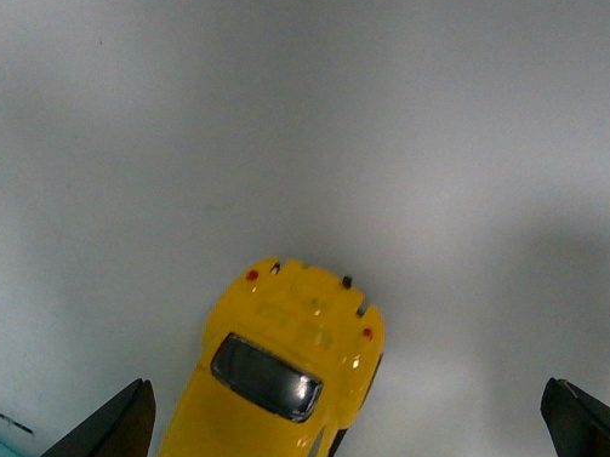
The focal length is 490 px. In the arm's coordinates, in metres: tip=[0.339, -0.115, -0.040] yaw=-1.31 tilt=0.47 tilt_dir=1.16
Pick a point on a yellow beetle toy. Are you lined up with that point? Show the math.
Yellow beetle toy: pixel (268, 433)
Spot straight below the gripper: (344, 376)
Error right in the image ≈ -0.014 m
Error up in the image ≈ -0.012 m
Image right, in the arm's axes = (cos(yaw), sin(yaw)) = (cos(-1.31), sin(-1.31)) = (0.258, -0.966)
Image up, in the arm's axes = (-sin(yaw), cos(yaw)) = (0.966, 0.258)
Move = error right × image right + error up × image up = -0.014 × (0.258, -0.966) + (-0.012) × (0.966, 0.258) = (-0.015, 0.010) m
New position = tip + move = (0.339, -0.115) + (-0.015, 0.010) = (0.324, -0.105) m
Length of the move = √((-0.015)² + 0.010²) = 0.018 m
Lined up (within 0.02 m)? 0.018 < 0.02, so yes
